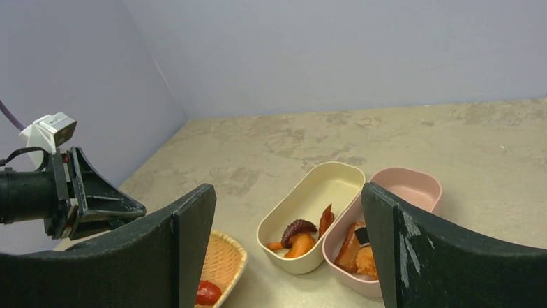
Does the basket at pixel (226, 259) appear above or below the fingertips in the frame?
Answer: The basket at pixel (226, 259) appears below the fingertips in the frame.
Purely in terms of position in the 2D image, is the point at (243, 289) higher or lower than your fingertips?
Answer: The point at (243, 289) is lower in the 2D image.
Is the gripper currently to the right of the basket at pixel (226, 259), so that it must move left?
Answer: Yep.
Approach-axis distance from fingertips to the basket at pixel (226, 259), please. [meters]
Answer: I'd say 0.094 meters.
